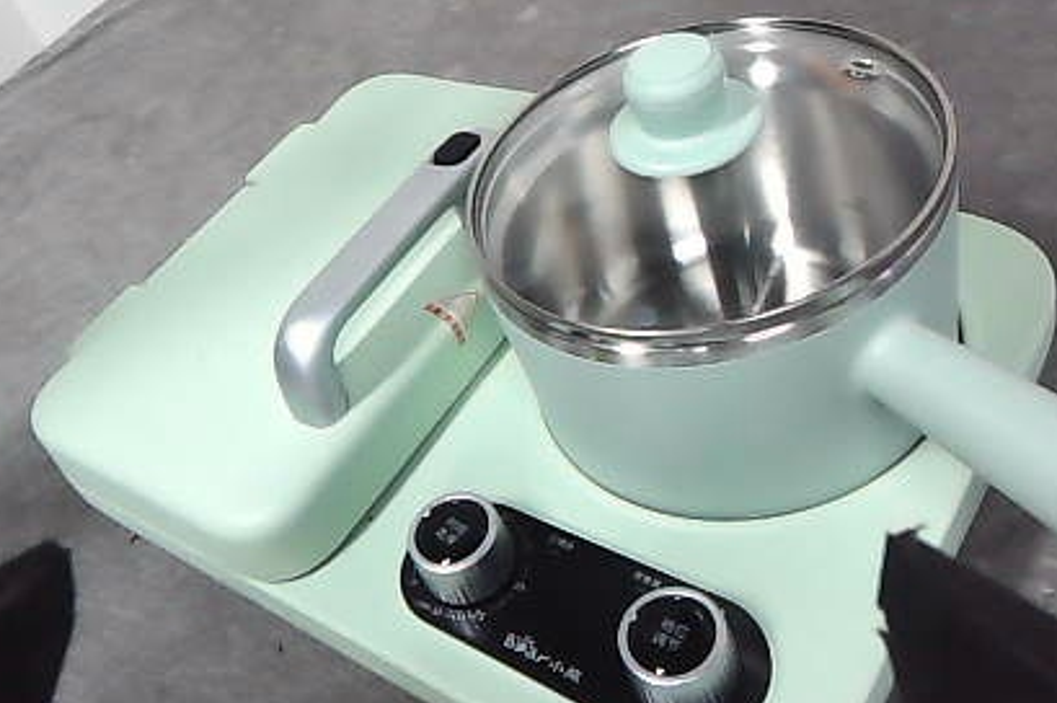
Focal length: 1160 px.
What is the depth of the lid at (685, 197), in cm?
36.4
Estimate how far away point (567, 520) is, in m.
0.406
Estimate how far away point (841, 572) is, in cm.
36.1
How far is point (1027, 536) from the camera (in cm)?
40.8
